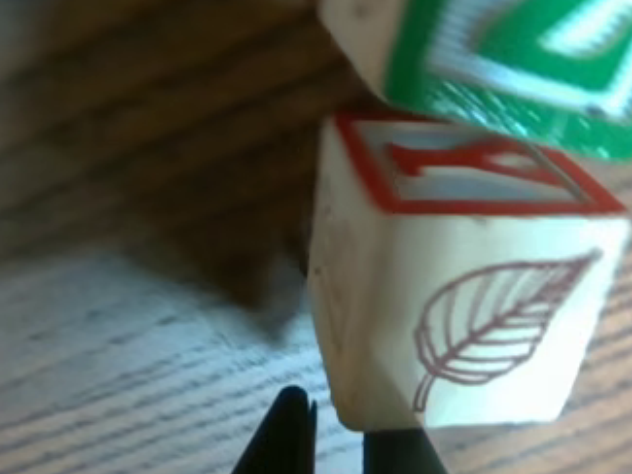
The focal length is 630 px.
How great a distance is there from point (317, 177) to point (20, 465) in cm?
7.4

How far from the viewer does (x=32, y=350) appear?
0.10 m

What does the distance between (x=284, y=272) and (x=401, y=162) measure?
0.107ft

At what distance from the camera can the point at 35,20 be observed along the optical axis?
0.07 m

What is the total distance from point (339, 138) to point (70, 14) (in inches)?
1.43

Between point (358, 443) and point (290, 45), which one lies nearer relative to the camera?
point (290, 45)

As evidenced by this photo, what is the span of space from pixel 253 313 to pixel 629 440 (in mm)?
91

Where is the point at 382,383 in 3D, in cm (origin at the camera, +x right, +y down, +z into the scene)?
(0.8, 1.7, 7.4)

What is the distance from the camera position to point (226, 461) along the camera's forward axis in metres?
0.12

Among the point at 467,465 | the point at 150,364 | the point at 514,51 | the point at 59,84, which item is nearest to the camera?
the point at 514,51

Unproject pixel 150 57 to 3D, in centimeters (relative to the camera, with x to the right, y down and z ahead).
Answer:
(-2.1, -2.3, 8.0)

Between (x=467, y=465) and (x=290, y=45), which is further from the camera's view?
(x=467, y=465)

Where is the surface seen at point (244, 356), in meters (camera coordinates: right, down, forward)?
(-0.012, 0.020, 0.108)

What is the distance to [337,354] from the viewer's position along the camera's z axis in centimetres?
8.0

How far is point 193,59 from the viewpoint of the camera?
8.1cm

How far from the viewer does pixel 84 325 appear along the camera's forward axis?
0.10 metres

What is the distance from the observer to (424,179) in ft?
0.24

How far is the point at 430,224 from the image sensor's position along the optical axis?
0.07 meters

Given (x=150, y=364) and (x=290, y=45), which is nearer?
(x=290, y=45)

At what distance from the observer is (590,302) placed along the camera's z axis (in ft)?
0.24

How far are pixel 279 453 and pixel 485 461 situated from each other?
7.5cm

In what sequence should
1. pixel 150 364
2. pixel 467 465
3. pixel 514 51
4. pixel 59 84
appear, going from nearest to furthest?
1. pixel 514 51
2. pixel 59 84
3. pixel 150 364
4. pixel 467 465
